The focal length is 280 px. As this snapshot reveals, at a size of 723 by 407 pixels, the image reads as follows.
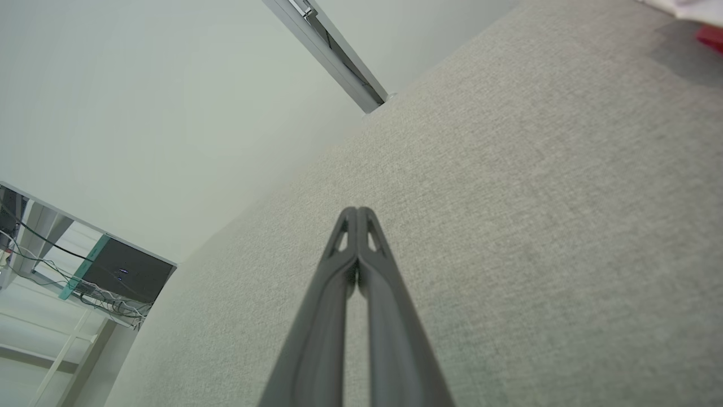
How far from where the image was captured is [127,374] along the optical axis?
42.0cm

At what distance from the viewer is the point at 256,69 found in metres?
0.612

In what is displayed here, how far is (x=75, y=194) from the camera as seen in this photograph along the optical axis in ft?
2.735

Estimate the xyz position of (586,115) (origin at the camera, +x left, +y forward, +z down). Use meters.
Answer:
(-0.125, 0.148, -0.047)

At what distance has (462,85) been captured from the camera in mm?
248

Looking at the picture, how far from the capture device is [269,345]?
0.216 metres

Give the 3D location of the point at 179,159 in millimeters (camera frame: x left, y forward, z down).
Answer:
(494, 759, -113)

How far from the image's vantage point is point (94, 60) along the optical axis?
0.592 meters

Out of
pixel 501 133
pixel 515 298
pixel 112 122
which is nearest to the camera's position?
pixel 515 298

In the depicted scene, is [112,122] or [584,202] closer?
[584,202]

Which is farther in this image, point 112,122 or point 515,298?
point 112,122

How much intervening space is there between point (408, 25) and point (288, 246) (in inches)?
20.06

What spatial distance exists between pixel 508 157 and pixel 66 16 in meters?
0.865

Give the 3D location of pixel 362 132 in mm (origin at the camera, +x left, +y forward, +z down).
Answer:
(-5, 339, -83)

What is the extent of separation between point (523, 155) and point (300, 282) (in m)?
0.189

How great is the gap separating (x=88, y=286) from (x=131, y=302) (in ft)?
0.767

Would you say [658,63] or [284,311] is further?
[284,311]

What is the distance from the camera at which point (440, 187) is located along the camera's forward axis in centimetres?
18.8

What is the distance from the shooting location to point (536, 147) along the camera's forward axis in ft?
0.518

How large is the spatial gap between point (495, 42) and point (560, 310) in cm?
24.8

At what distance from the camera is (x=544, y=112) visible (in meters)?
0.168

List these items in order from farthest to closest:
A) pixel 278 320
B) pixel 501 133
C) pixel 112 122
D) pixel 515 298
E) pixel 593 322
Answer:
pixel 112 122, pixel 278 320, pixel 501 133, pixel 515 298, pixel 593 322

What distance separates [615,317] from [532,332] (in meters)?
0.029
